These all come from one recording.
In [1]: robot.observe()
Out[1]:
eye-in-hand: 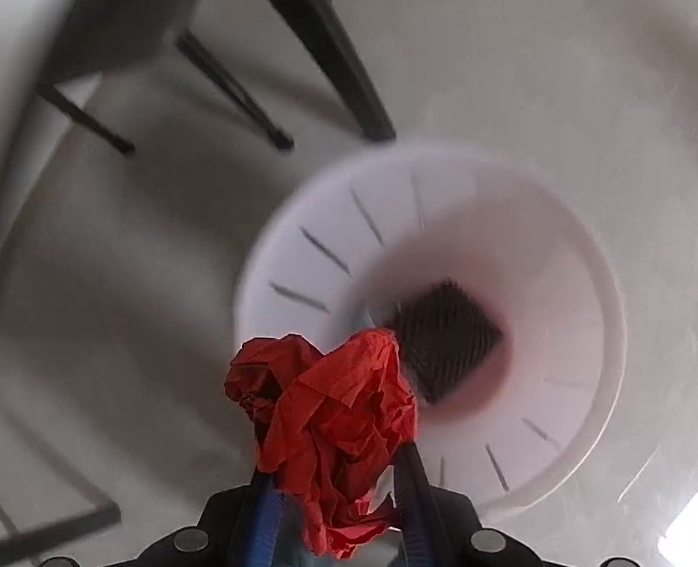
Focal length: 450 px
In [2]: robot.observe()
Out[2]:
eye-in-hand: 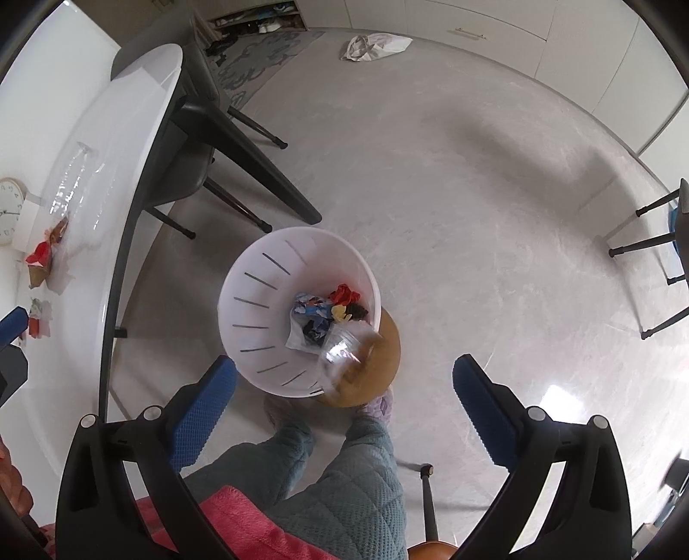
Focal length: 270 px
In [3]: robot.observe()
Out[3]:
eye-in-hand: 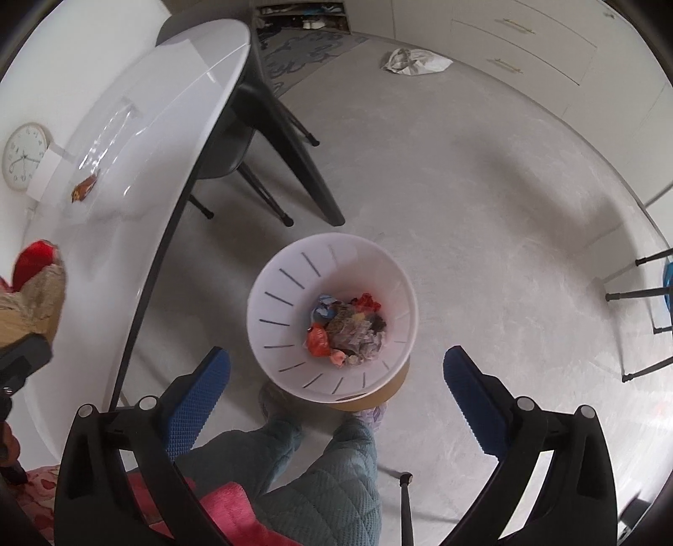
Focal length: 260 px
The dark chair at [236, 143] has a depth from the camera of 61.5 cm.
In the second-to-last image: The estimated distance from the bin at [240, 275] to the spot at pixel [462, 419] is 80.0 cm.
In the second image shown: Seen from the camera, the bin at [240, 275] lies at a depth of 42.2 cm.
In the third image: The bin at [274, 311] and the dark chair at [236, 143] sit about 49.2 cm from each other.
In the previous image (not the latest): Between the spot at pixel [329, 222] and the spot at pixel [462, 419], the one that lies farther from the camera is the spot at pixel [329, 222].
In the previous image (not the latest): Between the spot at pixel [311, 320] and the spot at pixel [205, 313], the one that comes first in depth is the spot at pixel [311, 320].
